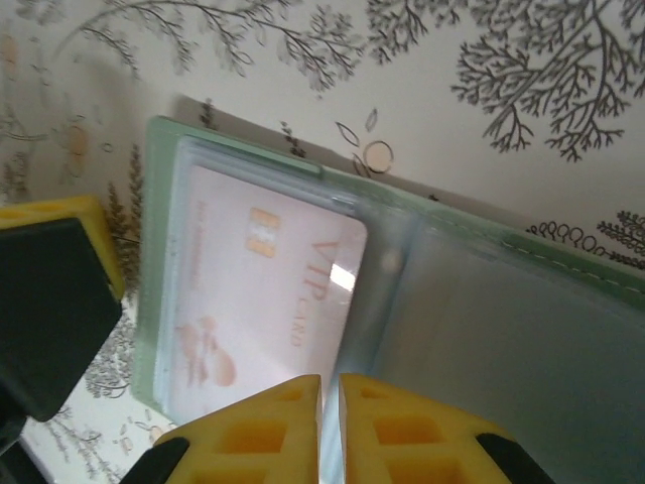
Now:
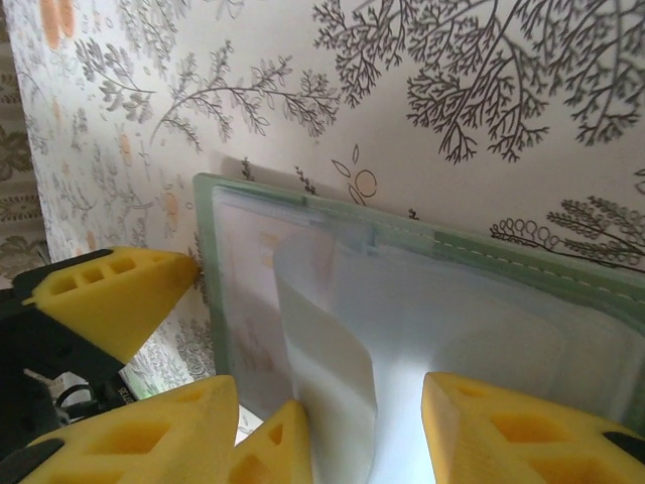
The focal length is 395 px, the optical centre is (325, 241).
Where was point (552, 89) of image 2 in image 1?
[639, 89]
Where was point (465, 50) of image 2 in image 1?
[544, 25]
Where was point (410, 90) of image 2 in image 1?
[463, 58]
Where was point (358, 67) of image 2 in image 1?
[398, 16]
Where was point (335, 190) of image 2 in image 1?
[334, 158]
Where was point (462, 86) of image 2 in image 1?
[530, 66]
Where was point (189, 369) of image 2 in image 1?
hidden
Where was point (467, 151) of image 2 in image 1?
[519, 141]
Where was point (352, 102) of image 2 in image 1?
[380, 57]
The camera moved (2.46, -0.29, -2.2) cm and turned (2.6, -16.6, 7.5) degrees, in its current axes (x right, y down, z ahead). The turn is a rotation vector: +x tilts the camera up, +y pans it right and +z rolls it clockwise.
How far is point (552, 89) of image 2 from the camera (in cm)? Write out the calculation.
Match in image 1: (639, 89)
Lens distortion: small
With the camera's turn undone = (639, 89) rotated by (-2.6, 16.6, -7.5) degrees = (844, 0)
Disparity in x = 844 - 552 = 292 px
Pixels from centre = 844 - 325 = 519 px
Depth = (focal length * move right - pixels from centre * move ahead) / disparity = (395 * 2.46 - 519 * (-2.2)) / 292 = (971.7 - (-1141.8)) / 292 = 2113.5 / 292 = 7.2 cm
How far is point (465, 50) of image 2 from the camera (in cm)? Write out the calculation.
Match in image 1: (544, 25)
Lens distortion: small
With the camera's turn undone = (544, 25) rotated by (-2.6, 16.6, -7.5) degrees = (678, -38)
Disparity in x = 678 - 465 = 213 px
Pixels from centre = 678 - 325 = 353 px
Depth = (focal length * move right - pixels from centre * move ahead) / disparity = (395 * 2.46 - 353 * (-2.2)) / 213 = (971.7 - (-776.6)) / 213 = 1748.3 / 213 = 8.2 cm
